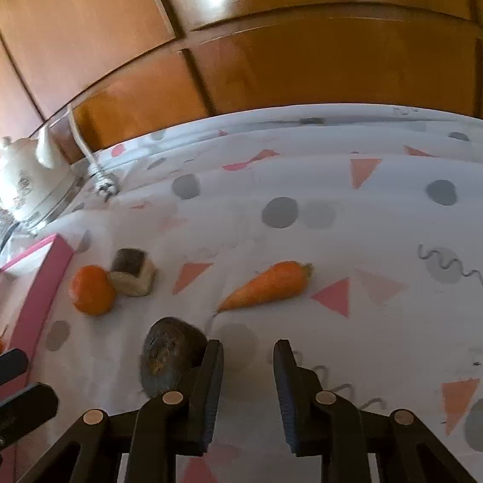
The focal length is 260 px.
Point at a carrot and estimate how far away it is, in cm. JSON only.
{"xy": [284, 280], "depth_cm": 15.1}
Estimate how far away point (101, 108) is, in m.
0.340
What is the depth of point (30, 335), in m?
0.177
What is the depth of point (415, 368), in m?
0.109
